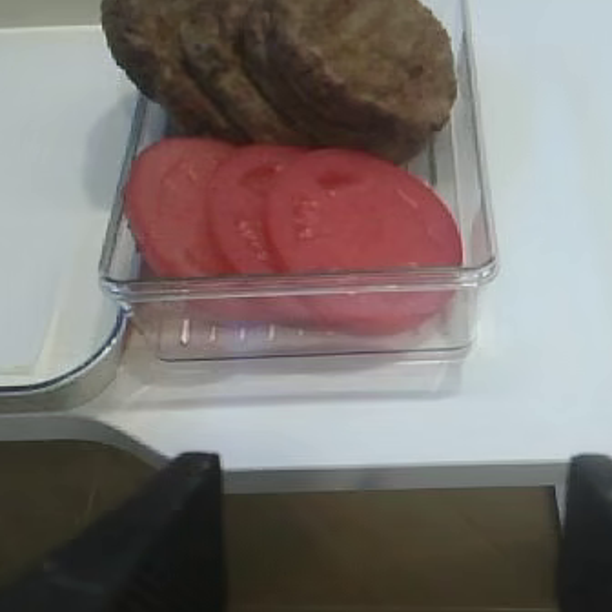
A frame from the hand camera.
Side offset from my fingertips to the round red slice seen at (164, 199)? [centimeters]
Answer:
8.2 left
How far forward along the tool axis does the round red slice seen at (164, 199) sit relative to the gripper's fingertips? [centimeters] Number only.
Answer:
20.9
